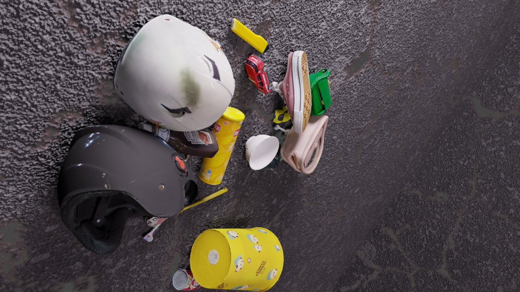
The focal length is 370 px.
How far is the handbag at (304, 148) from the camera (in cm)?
128.3
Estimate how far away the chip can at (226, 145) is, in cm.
100.5
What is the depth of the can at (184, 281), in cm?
127.8
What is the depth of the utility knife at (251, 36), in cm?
90.2
